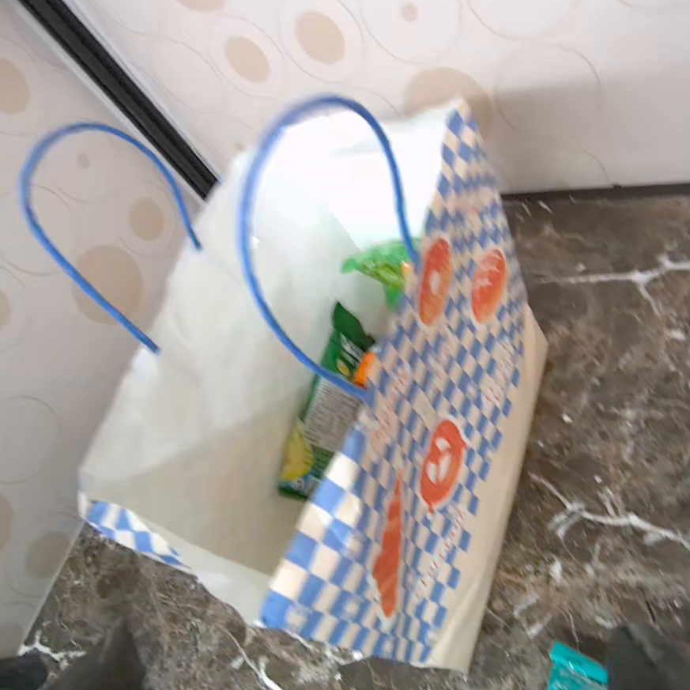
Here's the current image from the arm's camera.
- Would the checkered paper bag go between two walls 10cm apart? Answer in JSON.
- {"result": false}
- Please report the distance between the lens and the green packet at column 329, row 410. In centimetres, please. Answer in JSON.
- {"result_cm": 45.9}
